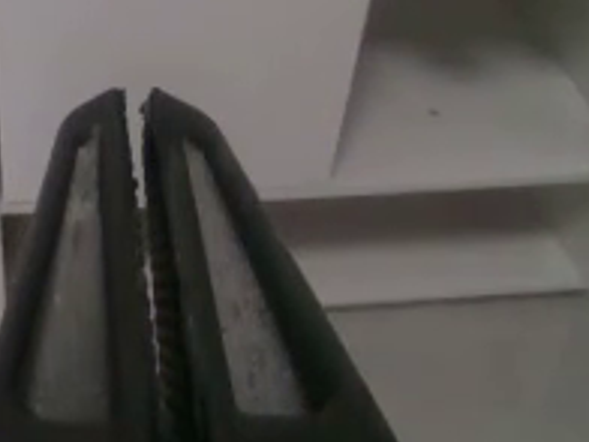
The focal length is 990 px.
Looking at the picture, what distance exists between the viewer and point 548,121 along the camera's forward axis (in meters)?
0.804

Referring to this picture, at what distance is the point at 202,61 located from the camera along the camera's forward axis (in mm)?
598

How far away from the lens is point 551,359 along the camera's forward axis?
81.5 centimetres

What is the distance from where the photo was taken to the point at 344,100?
0.660m

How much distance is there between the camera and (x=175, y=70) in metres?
0.595

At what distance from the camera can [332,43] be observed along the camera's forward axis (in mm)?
621

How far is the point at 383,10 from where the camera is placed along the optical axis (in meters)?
0.879

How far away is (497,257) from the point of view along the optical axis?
85.1cm

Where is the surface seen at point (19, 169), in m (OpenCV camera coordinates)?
(-0.175, -0.032, 0.608)

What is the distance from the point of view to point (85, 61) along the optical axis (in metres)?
0.568
